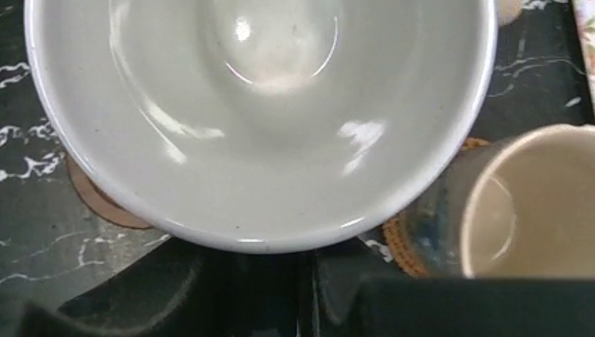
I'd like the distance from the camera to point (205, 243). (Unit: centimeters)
~9.5 cm
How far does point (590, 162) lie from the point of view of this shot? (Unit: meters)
~0.249 m
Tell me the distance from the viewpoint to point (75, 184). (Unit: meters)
~0.358 m
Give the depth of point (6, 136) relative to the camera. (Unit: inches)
~14.1 in
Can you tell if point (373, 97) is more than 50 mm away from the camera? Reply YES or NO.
YES
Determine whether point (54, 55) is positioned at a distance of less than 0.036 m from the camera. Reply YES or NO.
NO
